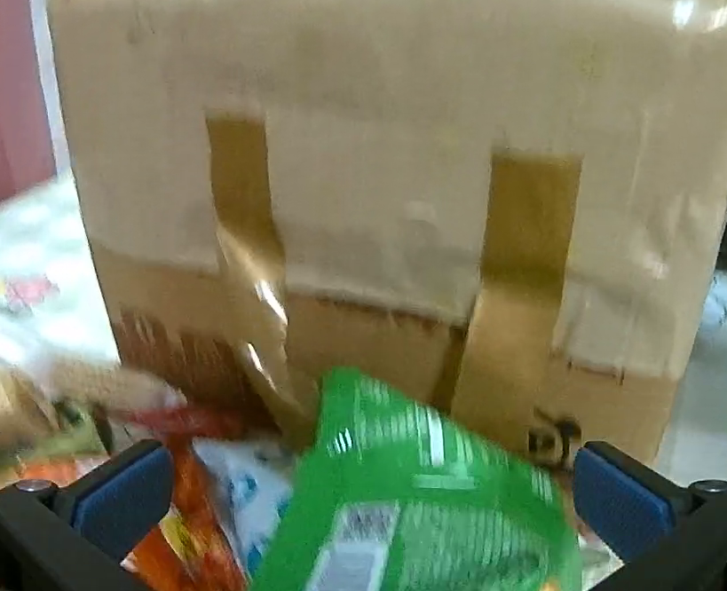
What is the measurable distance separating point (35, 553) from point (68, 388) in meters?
0.25

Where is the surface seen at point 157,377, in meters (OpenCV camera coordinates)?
(-0.113, 0.045, 0.351)

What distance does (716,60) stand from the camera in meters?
0.15

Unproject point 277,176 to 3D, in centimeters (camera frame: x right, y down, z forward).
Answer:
(-3.1, -4.3, 23.5)

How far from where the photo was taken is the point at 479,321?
0.737ft

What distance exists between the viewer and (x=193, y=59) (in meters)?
0.23

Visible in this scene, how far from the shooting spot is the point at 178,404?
1.078ft

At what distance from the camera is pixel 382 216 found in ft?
0.73

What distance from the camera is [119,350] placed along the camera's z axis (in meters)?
0.36

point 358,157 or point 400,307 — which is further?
point 400,307

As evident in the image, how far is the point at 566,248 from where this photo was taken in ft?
0.65

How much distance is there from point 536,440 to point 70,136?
0.25 m

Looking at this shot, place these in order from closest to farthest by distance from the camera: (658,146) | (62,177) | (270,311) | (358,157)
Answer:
(658,146), (358,157), (270,311), (62,177)

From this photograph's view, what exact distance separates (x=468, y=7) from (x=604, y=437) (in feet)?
0.51

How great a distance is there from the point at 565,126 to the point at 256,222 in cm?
12.5

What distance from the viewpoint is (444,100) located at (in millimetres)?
191

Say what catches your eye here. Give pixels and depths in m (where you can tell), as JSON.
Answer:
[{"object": "box", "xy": [401, 196], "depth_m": 0.215}, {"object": "green pack", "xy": [419, 524]}]

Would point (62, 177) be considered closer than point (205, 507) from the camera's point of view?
No
